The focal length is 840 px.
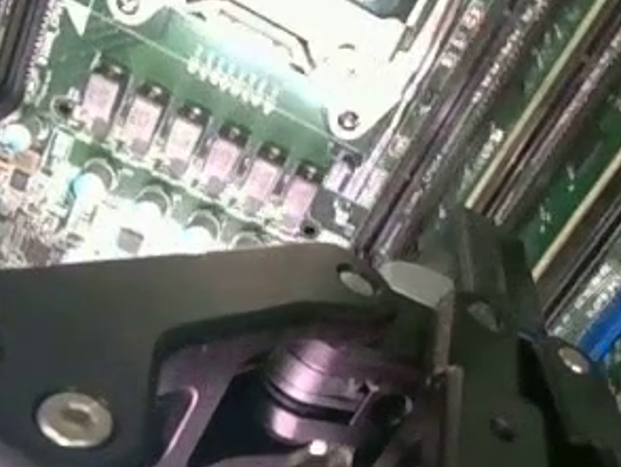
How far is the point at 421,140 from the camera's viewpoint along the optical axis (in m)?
0.204

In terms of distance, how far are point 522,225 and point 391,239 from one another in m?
0.034

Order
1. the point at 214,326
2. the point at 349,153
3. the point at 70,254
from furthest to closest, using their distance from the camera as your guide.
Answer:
1. the point at 70,254
2. the point at 349,153
3. the point at 214,326

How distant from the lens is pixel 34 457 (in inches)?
2.74

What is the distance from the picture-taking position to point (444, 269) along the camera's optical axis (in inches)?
6.04

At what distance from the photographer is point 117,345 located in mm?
86

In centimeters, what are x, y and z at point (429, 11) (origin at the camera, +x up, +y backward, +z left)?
(4.9, -18.8, -2.7)

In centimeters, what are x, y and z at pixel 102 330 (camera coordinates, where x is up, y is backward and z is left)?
(-1.0, -8.7, 2.1)

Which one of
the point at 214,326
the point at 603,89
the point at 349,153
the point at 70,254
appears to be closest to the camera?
the point at 214,326

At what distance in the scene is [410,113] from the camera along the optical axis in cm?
20.1

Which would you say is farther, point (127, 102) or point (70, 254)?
point (70, 254)

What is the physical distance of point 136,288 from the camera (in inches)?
3.79

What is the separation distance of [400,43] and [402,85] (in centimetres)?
1.0

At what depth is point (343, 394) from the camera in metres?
0.116

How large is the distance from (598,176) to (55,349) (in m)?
0.138

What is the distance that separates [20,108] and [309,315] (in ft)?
0.446

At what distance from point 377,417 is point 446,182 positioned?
0.329 feet

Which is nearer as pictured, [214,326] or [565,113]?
[214,326]

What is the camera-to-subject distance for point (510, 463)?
8.8 centimetres

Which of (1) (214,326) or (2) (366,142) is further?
(2) (366,142)

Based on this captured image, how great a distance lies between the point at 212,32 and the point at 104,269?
114mm

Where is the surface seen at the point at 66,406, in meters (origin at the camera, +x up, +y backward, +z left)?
(-0.015, -0.076, 0.021)

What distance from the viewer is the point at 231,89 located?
206mm
